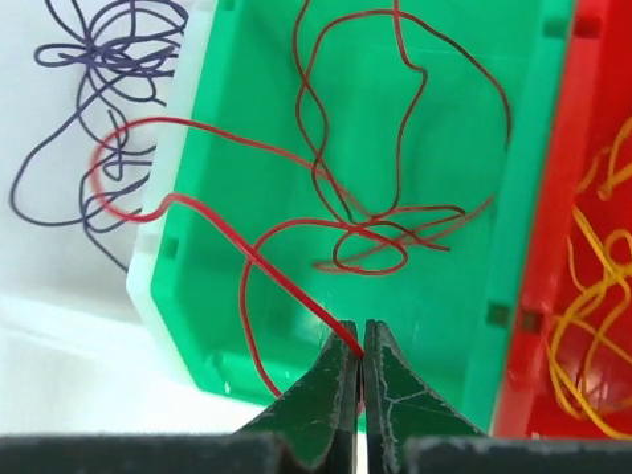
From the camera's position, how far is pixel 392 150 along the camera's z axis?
26.1cm

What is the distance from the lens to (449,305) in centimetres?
24.2

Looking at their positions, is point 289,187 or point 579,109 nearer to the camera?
point 579,109

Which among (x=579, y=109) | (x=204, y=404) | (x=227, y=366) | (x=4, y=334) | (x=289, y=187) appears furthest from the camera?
(x=4, y=334)

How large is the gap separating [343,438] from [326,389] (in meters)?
0.020

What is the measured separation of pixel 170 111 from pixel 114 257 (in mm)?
117

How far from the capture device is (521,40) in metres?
0.231

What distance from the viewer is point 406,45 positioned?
0.868 ft

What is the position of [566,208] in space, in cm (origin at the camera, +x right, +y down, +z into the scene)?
(7.3, -0.8, 16.2)

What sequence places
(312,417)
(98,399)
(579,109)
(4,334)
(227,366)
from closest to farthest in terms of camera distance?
(312,417) → (579,109) → (227,366) → (98,399) → (4,334)

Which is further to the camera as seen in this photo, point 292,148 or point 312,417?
point 292,148

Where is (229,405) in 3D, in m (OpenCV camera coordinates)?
(-0.040, 0.080, 0.272)

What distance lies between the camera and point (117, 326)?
25.0 cm

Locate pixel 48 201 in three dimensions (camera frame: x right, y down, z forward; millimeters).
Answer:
(-144, -19, 325)

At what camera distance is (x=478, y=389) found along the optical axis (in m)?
0.165

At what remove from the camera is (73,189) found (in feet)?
1.049

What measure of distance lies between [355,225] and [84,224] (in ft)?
0.448

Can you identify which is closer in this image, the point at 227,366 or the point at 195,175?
the point at 195,175

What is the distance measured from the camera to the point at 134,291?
0.209 m

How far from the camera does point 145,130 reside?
292mm

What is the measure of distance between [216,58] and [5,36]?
211 millimetres

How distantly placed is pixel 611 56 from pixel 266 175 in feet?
0.442

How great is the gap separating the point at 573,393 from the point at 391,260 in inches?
3.91
